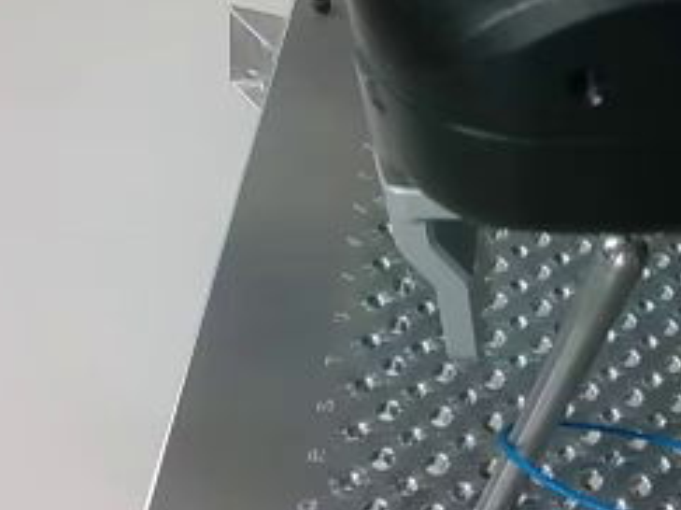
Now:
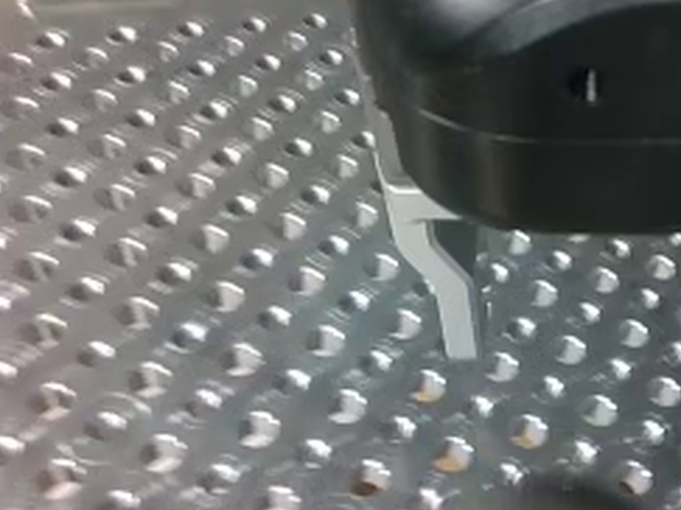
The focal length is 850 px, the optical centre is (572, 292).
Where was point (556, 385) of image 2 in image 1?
[654, 341]
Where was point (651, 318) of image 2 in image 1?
out of view
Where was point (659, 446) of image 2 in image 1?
out of view
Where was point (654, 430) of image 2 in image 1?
out of view
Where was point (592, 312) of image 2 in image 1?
out of view
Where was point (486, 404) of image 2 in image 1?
[612, 335]
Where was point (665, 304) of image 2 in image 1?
out of view
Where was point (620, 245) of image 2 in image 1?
out of view
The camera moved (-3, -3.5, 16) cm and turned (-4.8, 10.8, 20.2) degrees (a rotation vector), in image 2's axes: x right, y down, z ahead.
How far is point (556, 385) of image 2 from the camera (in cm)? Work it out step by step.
In image 1: (654, 341)
Lens distortion: small
With the camera's turn undone = (654, 341) rotated by (4.8, -10.8, -20.2) degrees = (496, 268)
Disparity in y = 268 - 385 = -117 px
Pixels from centre = 268 - 292 = -24 px
Depth = (focal length * move down - pixels from centre * move ahead) / disparity = (850 * (-3.5) - (-24) * 16) / (-117) = (-2975 - (-384)) / (-117) = -2591 / (-117) = 22.1 cm
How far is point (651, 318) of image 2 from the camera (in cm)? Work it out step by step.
In image 1: out of view, so can't triangulate
Depth ≈ 24.3 cm
